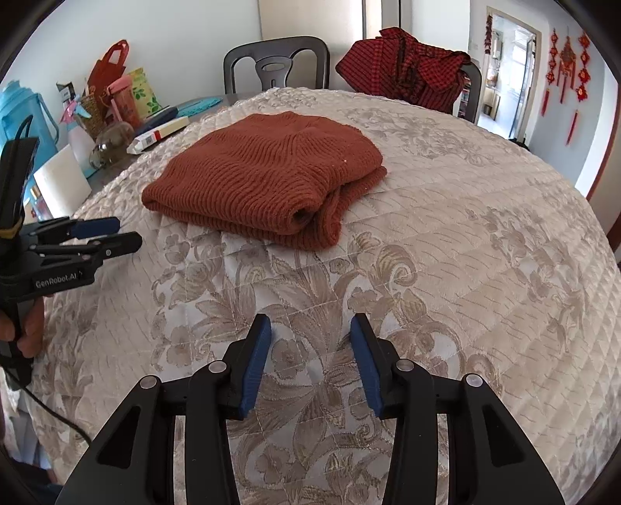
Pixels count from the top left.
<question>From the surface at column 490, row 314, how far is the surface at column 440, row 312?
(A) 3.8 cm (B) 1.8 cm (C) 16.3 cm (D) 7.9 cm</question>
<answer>(A) 3.8 cm</answer>
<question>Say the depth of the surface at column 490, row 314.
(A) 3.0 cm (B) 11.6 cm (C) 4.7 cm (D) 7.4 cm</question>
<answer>(B) 11.6 cm</answer>
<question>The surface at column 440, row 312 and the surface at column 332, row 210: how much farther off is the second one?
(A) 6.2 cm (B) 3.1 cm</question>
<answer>(B) 3.1 cm</answer>
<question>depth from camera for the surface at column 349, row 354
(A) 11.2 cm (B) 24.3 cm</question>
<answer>(A) 11.2 cm</answer>
